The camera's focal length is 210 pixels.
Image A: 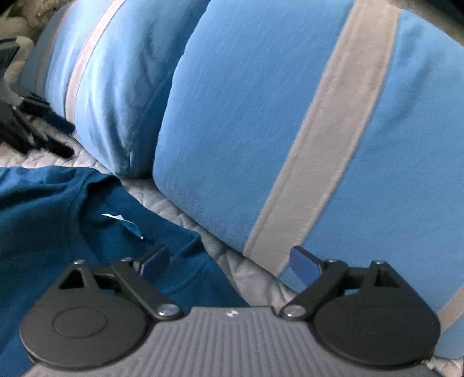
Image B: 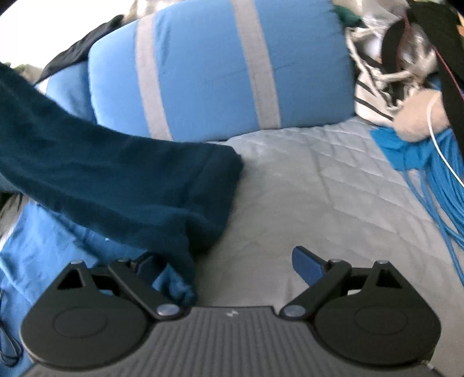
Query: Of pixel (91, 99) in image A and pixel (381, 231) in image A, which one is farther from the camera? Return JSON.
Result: {"result": "pixel (91, 99) in image A"}
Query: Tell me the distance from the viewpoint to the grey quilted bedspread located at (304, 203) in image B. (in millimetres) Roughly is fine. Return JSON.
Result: {"result_mm": 239}
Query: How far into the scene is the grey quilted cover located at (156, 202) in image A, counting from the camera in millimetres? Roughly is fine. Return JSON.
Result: {"result_mm": 253}
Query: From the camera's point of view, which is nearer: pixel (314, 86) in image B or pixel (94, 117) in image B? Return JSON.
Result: {"result": "pixel (314, 86) in image B"}
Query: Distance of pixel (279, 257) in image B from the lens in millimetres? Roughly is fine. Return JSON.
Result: {"result_mm": 195}
